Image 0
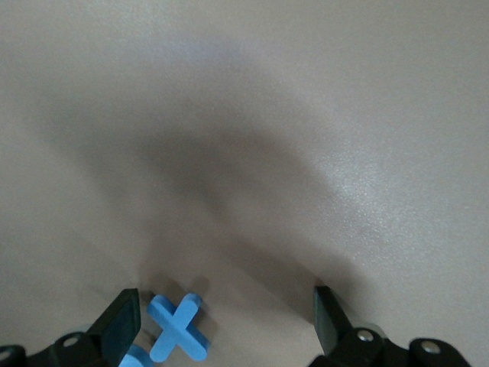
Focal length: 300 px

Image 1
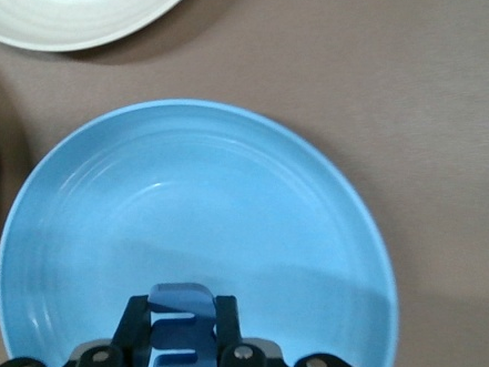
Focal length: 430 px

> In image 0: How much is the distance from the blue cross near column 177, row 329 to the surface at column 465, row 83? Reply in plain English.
The real-world distance between the blue cross near column 177, row 329 and the surface at column 465, row 83 is approximately 17.0 cm.
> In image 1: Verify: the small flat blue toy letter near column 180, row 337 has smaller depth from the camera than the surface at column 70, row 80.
Yes
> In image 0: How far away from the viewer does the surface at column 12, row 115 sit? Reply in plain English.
The camera is separated from the surface at column 12, row 115 by 14.3 cm.
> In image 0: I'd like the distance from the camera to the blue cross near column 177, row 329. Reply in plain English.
From where the picture was taken, the blue cross near column 177, row 329 is about 14.1 cm away.
